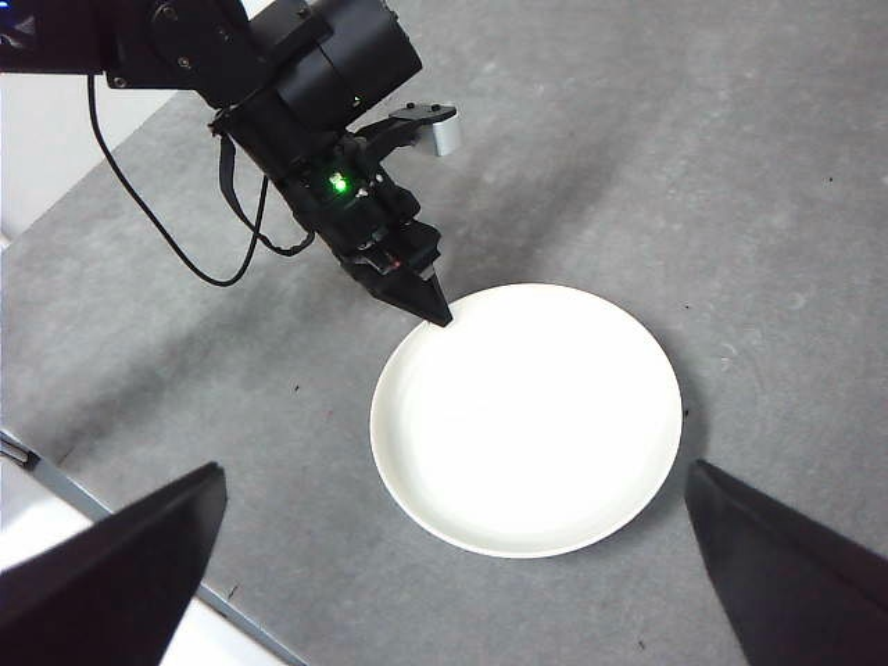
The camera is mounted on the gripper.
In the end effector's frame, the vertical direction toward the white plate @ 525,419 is down.
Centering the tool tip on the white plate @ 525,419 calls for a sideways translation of 1.9 inches right.
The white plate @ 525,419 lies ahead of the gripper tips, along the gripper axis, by 11.2 inches.
